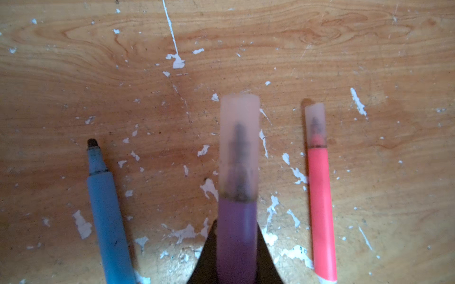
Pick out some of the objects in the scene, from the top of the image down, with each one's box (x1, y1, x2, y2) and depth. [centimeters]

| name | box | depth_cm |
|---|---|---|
| pink marker | [305, 103, 337, 284] | 12.3 |
| blue marker | [87, 139, 136, 284] | 10.8 |

